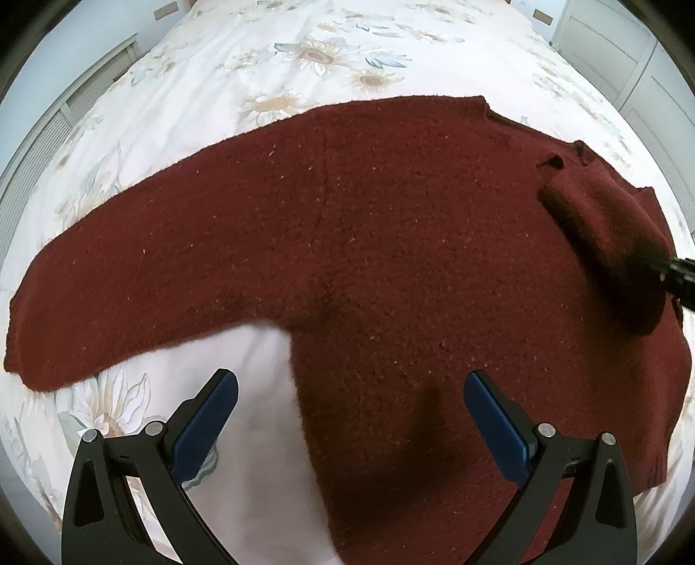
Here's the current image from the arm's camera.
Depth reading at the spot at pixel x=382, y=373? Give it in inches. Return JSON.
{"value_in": 5.4}
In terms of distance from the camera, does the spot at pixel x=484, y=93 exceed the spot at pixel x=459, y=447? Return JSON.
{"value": true}
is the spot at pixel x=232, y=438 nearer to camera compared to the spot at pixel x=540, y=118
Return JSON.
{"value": true}
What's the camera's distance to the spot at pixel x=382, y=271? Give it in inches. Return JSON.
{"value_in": 6.0}
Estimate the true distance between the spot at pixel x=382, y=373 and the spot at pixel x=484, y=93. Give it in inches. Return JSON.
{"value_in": 14.3}
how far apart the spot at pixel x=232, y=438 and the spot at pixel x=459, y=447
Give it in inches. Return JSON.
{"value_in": 5.1}
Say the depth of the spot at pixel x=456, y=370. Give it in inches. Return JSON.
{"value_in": 5.4}
